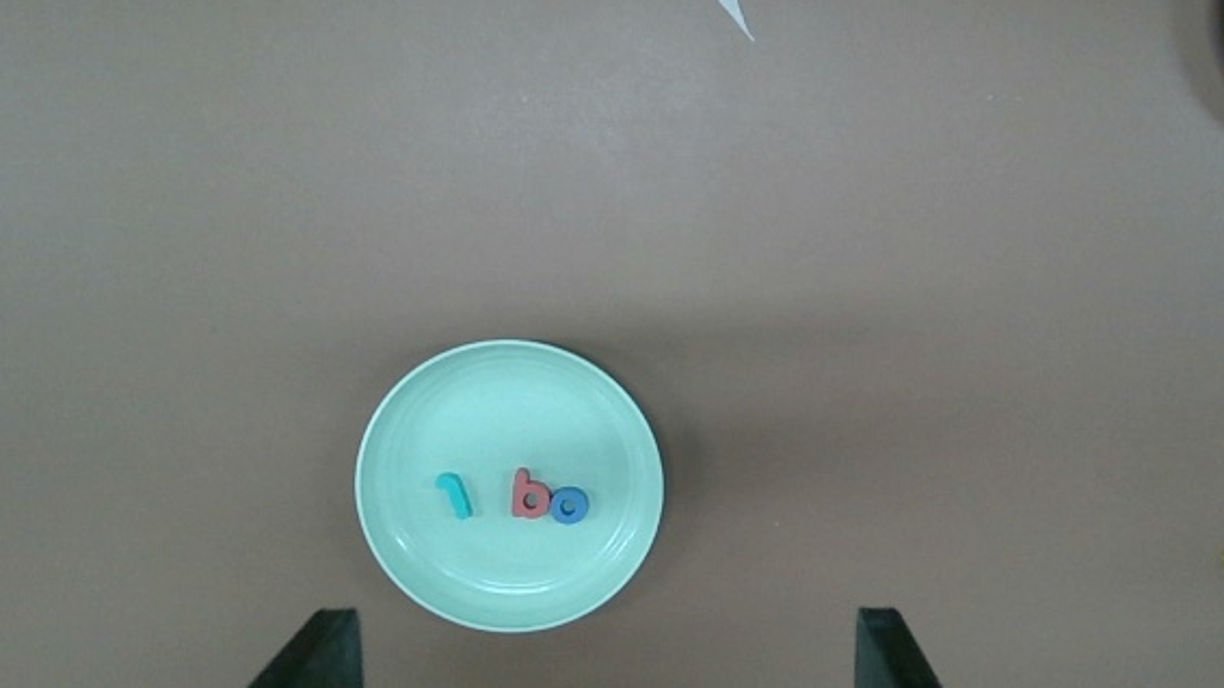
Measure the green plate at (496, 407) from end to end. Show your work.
True size ~ 19.7 cm
Edges: (357, 485), (662, 485)
Size in pixels = 662 - 357 = 305 px
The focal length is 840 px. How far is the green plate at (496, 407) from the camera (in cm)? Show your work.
Depth = focal length * true size / size in pixels = 840 * 19.7 / 305 = 54.3 cm
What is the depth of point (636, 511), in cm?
55.7
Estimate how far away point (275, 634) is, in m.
0.573
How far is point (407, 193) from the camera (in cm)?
53.9
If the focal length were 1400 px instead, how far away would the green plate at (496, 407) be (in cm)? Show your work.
Depth = focal length * true size / size in pixels = 1400 * 19.7 / 305 = 90.4 cm
